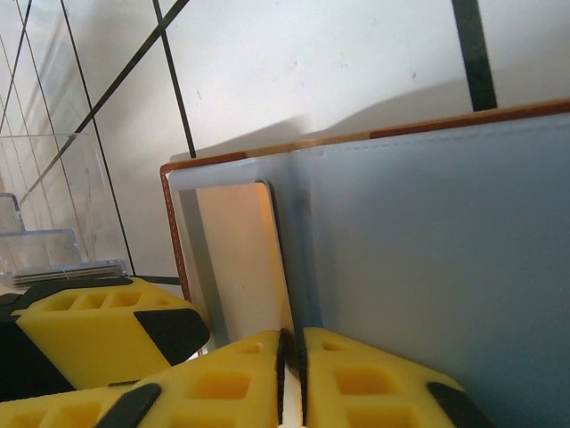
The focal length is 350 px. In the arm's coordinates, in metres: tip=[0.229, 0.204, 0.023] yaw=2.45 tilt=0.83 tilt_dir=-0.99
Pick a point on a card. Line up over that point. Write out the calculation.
Card: at (236, 259)
Going straight down, the gripper lands at: (324, 328)
Error right in the picture ≈ -0.022 m
Error up in the picture ≈ 0.020 m
Picture right, in the arm's axes = (cos(yaw), sin(yaw)) = (cos(2.45), sin(2.45)) = (-0.770, 0.638)
Picture up, in the arm's axes = (-sin(yaw), cos(yaw)) = (-0.638, -0.770)
Move = error right × picture right + error up × picture up = -0.022 × (-0.770, 0.638) + 0.020 × (-0.638, -0.770) = (0.004, -0.029) m
Goal = tip + move = (0.229, 0.204) + (0.004, -0.029) = (0.233, 0.175) m
Length of the move = √(0.004² + (-0.029)²) = 0.029 m
Already lined up (within 0.02 m)? 0.029 ≥ 0.02, so no
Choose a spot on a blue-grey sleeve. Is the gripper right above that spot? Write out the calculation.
Blue-grey sleeve: at (419, 259)
Going straight down, the gripper lands at: (324, 328)
Error right in the picture ≈ 0.031 m
Error up in the picture ≈ 0.033 m
Picture right, in the arm's axes = (cos(yaw), sin(yaw)) = (cos(2.45), sin(2.45)) = (-0.770, 0.638)
Picture up, in the arm's axes = (-sin(yaw), cos(yaw)) = (-0.638, -0.770)
Move = error right × picture right + error up × picture up = 0.031 × (-0.770, 0.638) + 0.033 × (-0.638, -0.770) = (-0.045, -0.006) m
Goal = tip + move = (0.229, 0.204) + (-0.045, -0.006) = (0.184, 0.198) m
Length of the move = √((-0.045)² + (-0.006)²) = 0.045 m
Lined up (within 0.02 m)? 0.045 ≥ 0.02, so no
